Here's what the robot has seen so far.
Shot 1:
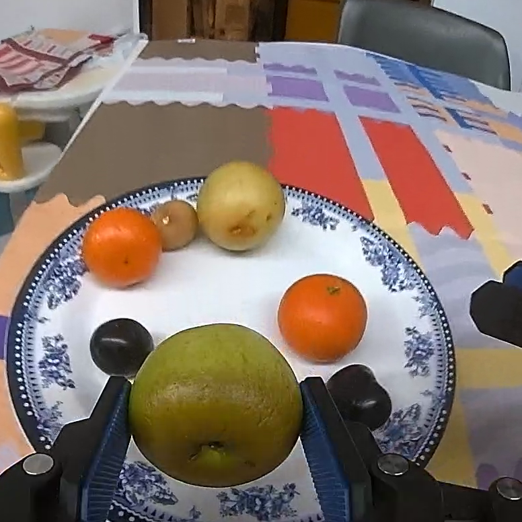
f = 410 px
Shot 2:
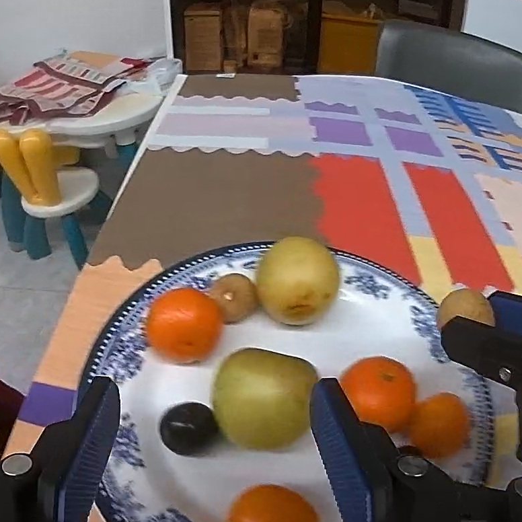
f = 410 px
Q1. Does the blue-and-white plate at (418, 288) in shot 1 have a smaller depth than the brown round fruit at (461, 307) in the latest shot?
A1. nope

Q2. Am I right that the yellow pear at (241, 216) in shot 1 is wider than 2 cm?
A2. yep

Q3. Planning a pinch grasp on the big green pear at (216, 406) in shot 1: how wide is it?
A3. 4.5 cm

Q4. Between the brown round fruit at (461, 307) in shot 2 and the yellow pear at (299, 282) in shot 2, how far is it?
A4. 8.5 cm

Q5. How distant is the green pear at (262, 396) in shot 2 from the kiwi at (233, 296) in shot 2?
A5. 7.6 cm

